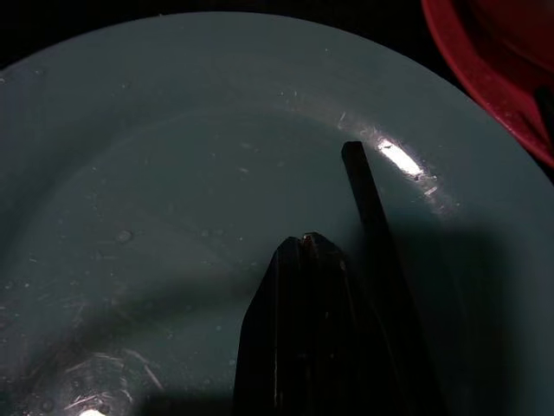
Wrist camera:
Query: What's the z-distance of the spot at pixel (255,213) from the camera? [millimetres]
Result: It's roughly 117 millimeters from the lens.
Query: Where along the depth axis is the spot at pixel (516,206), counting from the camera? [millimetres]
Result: 112 millimeters.
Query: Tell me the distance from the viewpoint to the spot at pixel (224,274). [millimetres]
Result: The camera is 108 millimeters from the spot at pixel (224,274).
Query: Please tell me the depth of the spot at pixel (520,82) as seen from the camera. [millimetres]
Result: 141 millimeters or so.
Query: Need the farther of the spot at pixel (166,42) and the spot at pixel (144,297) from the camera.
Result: The spot at pixel (166,42) is further.
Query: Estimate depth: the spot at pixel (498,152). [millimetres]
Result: It's about 118 millimeters away.
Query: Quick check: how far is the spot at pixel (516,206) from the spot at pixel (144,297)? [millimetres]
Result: Looks like 120 millimeters.
